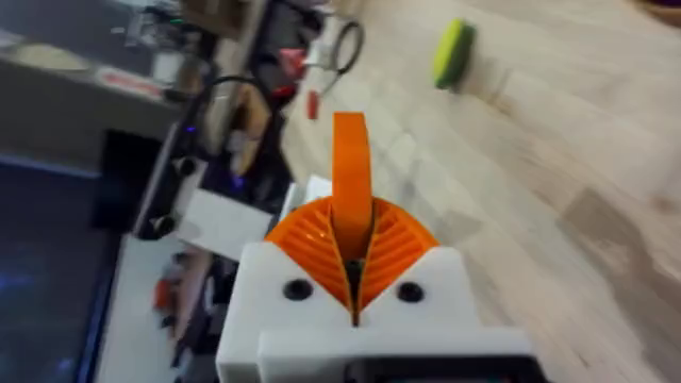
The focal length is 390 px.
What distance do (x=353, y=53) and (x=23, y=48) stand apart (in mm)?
2947

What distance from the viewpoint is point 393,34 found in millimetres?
654

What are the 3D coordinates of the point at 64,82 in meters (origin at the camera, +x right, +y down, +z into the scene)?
(-1.864, -0.689, 2.579)

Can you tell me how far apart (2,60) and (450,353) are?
3.28m

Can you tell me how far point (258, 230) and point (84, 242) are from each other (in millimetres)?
2651

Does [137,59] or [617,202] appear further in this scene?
[137,59]

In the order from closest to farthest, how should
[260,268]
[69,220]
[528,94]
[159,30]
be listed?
[260,268] → [528,94] → [69,220] → [159,30]

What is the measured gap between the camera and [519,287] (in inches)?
14.18

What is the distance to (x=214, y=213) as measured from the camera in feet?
1.29

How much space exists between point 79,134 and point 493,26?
10.196 feet

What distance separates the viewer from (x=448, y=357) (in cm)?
10.5

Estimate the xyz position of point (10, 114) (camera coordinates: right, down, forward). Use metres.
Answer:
(-2.201, -0.471, 2.554)

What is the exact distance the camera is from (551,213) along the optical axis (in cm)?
35.0

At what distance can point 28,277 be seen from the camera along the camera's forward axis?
2184 mm

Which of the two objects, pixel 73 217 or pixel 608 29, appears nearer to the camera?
pixel 608 29

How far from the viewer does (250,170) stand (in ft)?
4.69

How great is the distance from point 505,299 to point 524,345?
0.29 m

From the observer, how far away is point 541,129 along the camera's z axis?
0.38 m

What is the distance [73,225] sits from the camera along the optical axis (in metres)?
2.55

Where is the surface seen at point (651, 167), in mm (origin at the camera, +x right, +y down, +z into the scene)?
(230, -14, 292)

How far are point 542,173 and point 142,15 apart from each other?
4.02m

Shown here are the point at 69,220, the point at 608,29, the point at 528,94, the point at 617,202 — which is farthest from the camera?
the point at 69,220

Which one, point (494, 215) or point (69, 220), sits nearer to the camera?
point (494, 215)
